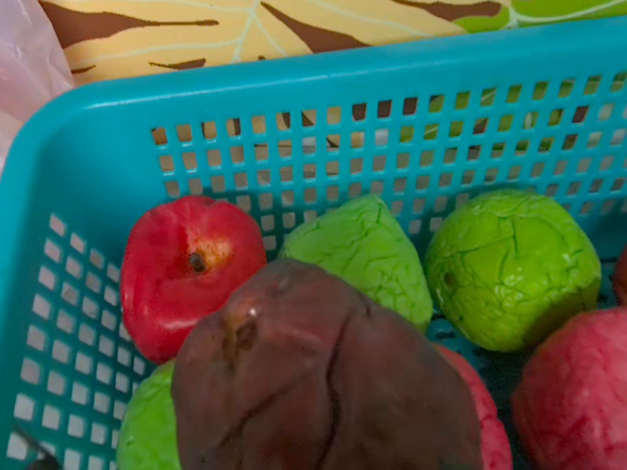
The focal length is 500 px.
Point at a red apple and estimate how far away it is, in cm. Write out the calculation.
Position in the image: (193, 246)
Endpoints: (123, 321), (236, 207)
Size in pixels = √((236 - 123)² + (321 - 207)²) = 161 px
Actual size ≈ 6.2 cm
Depth = focal length · actual size / size in pixels = 500 · 6.2 / 161 = 19.3 cm
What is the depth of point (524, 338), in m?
0.199
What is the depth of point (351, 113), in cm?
20.9
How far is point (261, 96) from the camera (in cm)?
20.1
